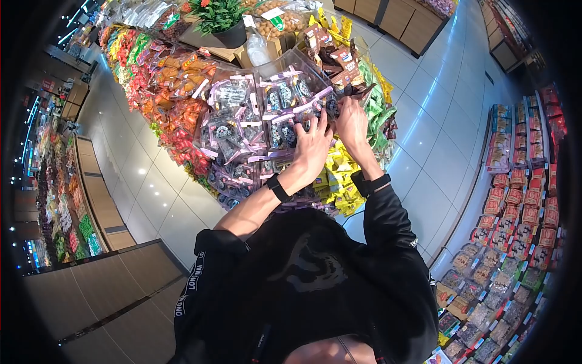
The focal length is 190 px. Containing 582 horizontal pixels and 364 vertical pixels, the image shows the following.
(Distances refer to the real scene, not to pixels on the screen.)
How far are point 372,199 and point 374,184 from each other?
0.04 m

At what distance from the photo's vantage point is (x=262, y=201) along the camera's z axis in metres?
0.37

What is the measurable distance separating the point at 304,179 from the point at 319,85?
31.3cm

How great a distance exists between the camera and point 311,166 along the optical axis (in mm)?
394

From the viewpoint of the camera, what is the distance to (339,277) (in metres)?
0.28

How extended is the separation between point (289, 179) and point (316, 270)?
189 mm

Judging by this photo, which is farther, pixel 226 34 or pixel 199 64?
pixel 199 64

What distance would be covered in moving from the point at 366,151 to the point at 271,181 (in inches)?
9.00

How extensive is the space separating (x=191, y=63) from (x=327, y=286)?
0.66 meters

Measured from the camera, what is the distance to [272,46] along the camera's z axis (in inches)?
16.15

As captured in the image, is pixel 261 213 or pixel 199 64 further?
pixel 199 64

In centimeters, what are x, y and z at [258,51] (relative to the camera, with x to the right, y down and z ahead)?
(-7.8, -33.4, 38.5)

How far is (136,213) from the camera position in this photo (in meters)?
1.91

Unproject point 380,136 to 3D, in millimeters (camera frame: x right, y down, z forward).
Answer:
(376, -183, 679)

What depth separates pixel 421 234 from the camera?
1.46 meters

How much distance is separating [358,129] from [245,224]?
32.9cm

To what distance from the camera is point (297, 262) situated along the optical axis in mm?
319

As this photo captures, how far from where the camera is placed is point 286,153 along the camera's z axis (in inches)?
18.72

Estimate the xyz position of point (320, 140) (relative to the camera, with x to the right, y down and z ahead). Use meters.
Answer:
(0.073, -0.095, 0.415)

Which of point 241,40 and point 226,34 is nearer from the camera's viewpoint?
point 226,34

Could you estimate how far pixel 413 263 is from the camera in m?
0.28
